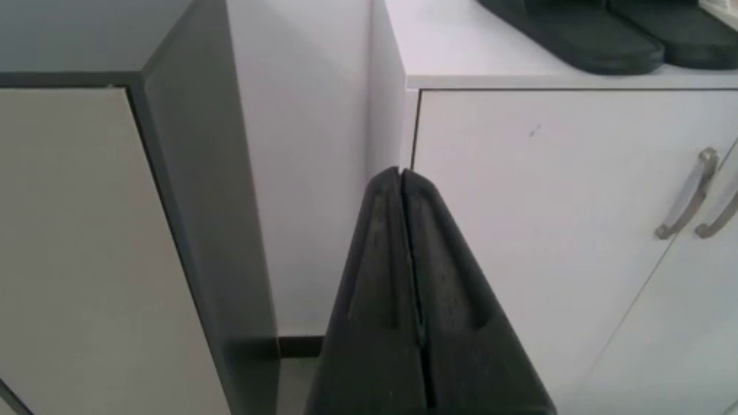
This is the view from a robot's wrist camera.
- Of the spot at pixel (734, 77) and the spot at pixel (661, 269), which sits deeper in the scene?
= spot at pixel (661, 269)
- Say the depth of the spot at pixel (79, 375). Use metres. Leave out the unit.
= 0.46
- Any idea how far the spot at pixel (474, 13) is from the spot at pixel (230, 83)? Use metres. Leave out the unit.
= 0.25
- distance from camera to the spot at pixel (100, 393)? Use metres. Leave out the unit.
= 0.49
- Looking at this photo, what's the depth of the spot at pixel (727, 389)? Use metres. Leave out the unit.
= 0.62
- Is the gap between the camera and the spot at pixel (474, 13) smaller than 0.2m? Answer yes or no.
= No
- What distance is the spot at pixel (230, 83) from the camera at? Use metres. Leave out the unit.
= 0.46
